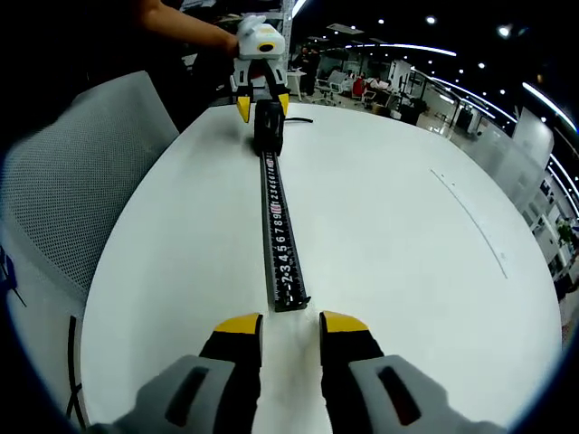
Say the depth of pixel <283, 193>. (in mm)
It's about 211mm away.
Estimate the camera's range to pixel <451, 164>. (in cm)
Estimated at 43cm.
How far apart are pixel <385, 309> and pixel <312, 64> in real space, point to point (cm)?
Approximately 474cm.
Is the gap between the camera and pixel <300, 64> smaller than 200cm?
Nope.
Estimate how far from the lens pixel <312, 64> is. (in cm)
About 318cm.
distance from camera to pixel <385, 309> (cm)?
About 14cm.
